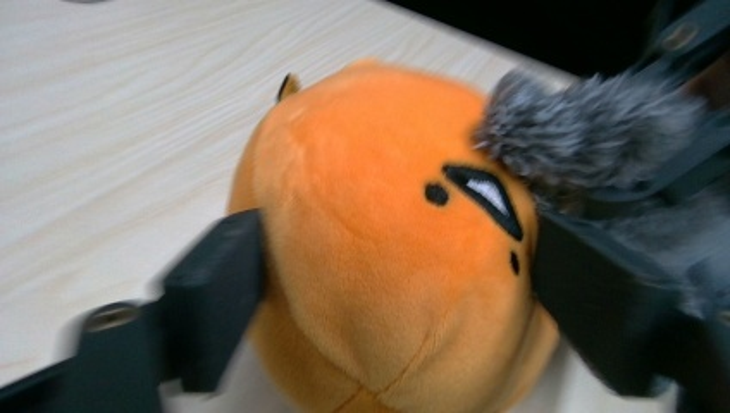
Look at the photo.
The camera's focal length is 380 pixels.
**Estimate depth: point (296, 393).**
8.9cm.

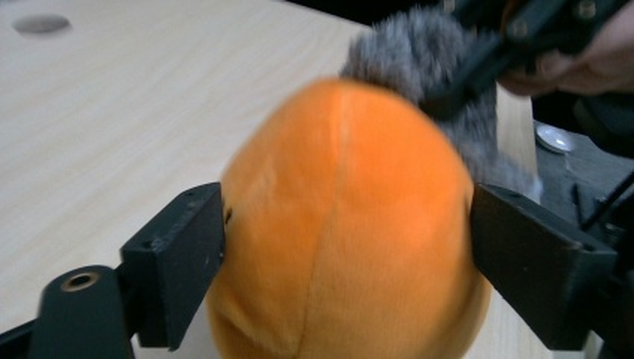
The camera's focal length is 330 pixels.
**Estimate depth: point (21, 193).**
20.4cm.

